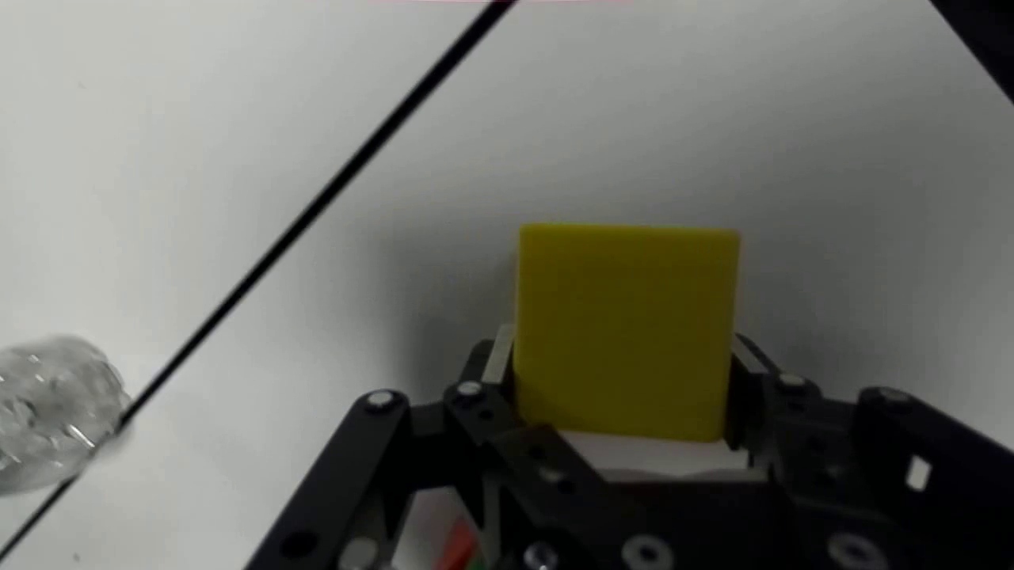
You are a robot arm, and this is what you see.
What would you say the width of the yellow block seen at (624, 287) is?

53 millimetres.

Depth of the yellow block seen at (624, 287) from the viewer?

135 millimetres.

